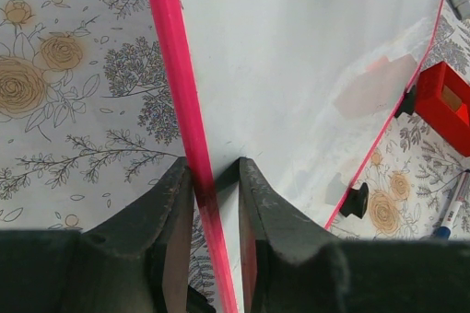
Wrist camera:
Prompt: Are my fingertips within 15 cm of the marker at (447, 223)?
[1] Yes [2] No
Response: [2] No

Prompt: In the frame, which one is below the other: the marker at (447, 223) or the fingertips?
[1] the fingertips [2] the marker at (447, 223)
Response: [2] the marker at (447, 223)

